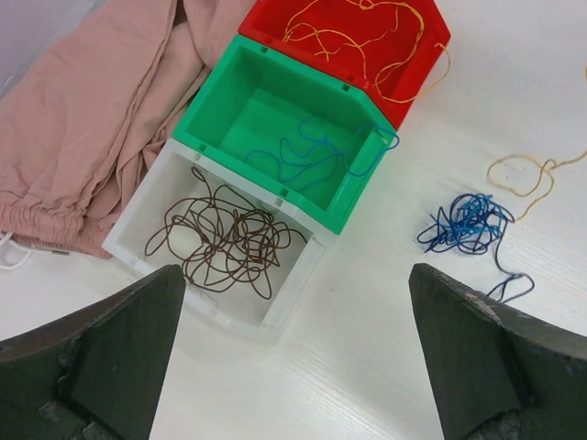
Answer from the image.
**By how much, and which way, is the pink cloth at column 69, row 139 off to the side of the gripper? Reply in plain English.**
Around 0.229 metres to the left.

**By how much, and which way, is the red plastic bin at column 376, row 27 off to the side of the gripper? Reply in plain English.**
Around 0.089 metres to the right.

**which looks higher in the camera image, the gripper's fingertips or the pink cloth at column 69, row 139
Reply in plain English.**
In the camera image, the pink cloth at column 69, row 139 appears higher than the gripper's fingertips.

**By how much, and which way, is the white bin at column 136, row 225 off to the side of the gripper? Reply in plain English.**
Around 0.154 metres to the left.

